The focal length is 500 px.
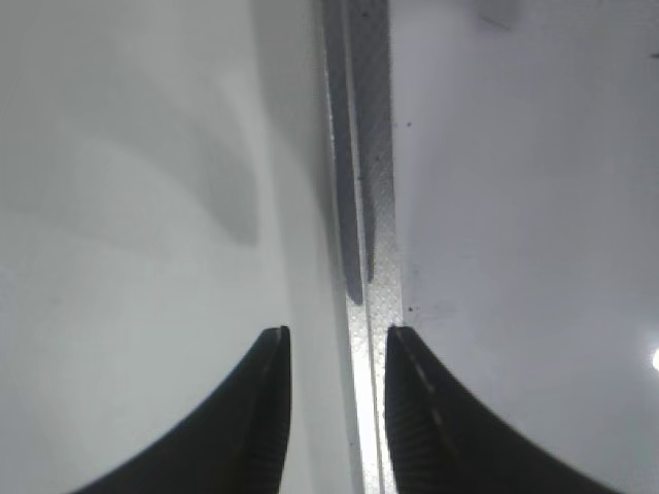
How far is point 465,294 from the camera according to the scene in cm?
17.6

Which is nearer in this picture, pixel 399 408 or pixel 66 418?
pixel 399 408

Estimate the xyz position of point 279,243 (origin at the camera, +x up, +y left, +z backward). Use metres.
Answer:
(-0.004, 0.016, -0.167)

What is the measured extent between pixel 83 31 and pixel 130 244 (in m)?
0.06

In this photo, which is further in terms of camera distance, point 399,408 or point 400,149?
point 400,149

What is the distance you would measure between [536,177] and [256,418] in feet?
0.40

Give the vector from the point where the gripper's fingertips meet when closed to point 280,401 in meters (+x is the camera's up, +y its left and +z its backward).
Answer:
(-0.002, 0.012, 0.020)

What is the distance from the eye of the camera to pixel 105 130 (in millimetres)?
150

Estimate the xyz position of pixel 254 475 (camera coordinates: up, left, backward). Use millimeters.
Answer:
(-35, 11, -73)

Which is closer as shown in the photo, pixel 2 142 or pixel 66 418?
pixel 2 142

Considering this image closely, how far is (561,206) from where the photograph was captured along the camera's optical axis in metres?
0.17

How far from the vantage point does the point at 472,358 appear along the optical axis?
7.30 inches

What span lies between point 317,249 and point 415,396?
86mm

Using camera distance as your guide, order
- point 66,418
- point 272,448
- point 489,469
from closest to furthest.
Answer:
1. point 489,469
2. point 272,448
3. point 66,418

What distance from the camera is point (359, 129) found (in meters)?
0.15

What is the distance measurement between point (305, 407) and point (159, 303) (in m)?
0.07

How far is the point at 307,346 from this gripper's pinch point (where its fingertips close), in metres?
0.06

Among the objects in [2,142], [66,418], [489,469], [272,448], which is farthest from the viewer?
[66,418]

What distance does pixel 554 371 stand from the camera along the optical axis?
7.50 inches

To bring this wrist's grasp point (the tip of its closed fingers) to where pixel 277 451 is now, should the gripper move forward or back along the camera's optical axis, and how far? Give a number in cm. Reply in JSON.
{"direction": "back", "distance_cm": 2.2}

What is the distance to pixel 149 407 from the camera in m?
0.18

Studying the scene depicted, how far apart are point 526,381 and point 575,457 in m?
0.04

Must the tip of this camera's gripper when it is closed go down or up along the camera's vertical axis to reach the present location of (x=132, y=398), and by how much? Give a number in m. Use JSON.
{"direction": "down", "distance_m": 0.028}

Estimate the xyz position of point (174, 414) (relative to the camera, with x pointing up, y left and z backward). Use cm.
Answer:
(-6.7, 5.6, -18.4)

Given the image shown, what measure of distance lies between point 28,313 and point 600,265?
192 mm

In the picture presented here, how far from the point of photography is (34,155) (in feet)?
0.49

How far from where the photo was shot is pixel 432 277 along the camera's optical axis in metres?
0.17
